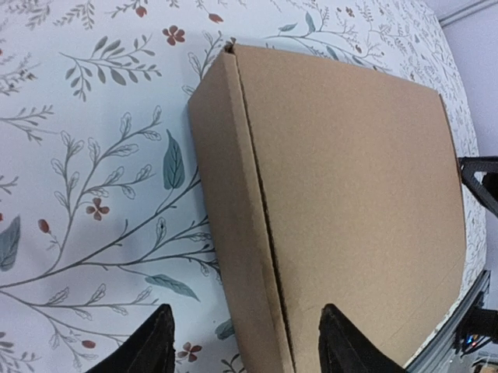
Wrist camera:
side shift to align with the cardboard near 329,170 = 4.0 centimetres to the right.
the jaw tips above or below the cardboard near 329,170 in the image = Below.
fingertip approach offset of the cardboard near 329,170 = 5.6 centimetres.
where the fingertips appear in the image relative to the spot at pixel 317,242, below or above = Below.
